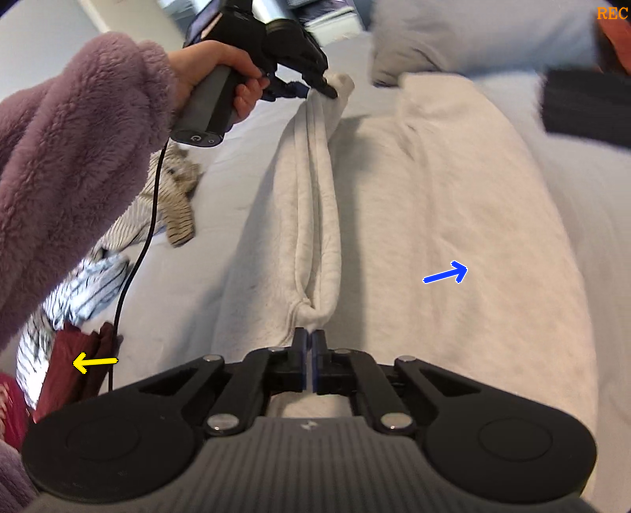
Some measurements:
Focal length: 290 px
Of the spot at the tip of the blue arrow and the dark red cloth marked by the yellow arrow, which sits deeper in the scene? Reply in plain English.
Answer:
The dark red cloth marked by the yellow arrow is farther.
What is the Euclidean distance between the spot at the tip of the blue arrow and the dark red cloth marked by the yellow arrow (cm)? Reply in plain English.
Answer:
I get 47.9 centimeters.
